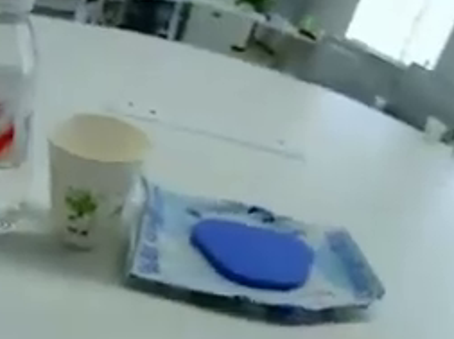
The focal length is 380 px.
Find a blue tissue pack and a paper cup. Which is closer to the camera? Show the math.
Blue tissue pack: pixel (340, 284), depth ≈ 31.5 cm
Paper cup: pixel (117, 146), depth ≈ 26.2 cm
Depths: 26.2 < 31.5
Closer to the camera: paper cup
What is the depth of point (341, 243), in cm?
35.0
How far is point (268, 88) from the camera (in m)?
0.826
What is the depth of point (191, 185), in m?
0.388
